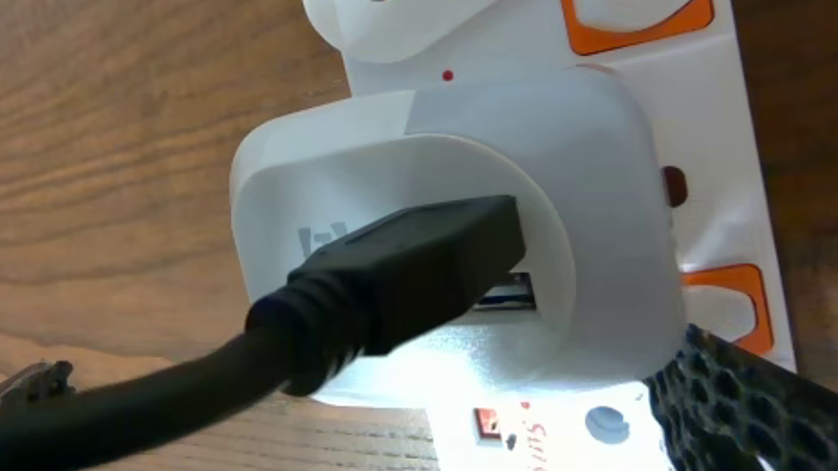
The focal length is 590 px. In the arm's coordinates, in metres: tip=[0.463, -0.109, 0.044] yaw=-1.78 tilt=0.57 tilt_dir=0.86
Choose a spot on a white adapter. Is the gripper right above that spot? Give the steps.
White adapter: at (544, 141)
Going straight down, the gripper lands at: (338, 396)
Gap right in the picture ≈ 0.030 m
Gap up in the picture ≈ 0.043 m
Picture right, in the arm's axes = (cos(yaw), sin(yaw)) = (cos(-1.78), sin(-1.78)) = (-0.208, -0.978)
Picture up, in the arm's axes = (-sin(yaw), cos(yaw)) = (0.978, -0.208)
Move = gap right * picture right + gap up * picture up = 0.030 * (-0.208, -0.978) + 0.043 * (0.978, -0.208) = (0.036, -0.038) m
Goal = tip + move = (0.463, -0.109) + (0.036, -0.038) = (0.499, -0.147) m
Length of the move = sqrt(0.036^2 + (-0.038)^2) = 0.052 m
Lined up (within 0.02 m)? 0.052 >= 0.02, so no
